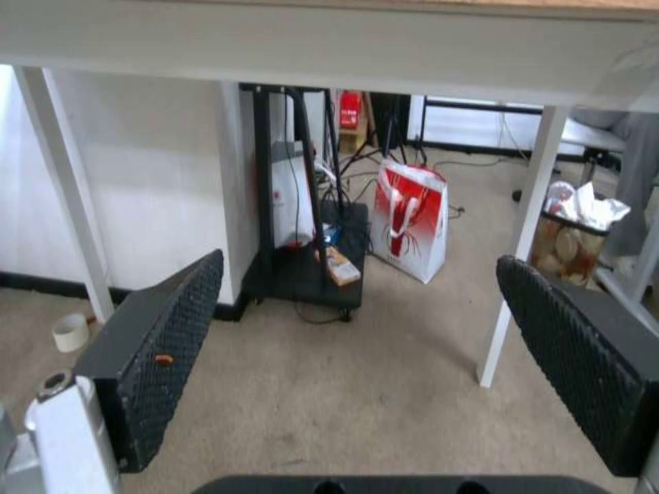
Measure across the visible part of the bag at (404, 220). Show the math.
Real size ≈ 31.1 cm
Opposite edges: (373, 217), (447, 226)
Size in pixels = √((447 − 373)² + (226 − 217)²) = 75 px
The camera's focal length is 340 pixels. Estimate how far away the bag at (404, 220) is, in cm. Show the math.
Depth = focal length × real size ÷ size in pixels = 340 × 31.1 ÷ 75 = 141.0 cm
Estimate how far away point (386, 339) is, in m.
1.105
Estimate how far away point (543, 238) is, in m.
1.118
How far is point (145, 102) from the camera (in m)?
0.904
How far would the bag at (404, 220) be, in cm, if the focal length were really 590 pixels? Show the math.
Depth = focal length × real size ÷ size in pixels = 590 × 31.1 ÷ 75 = 244.7 cm
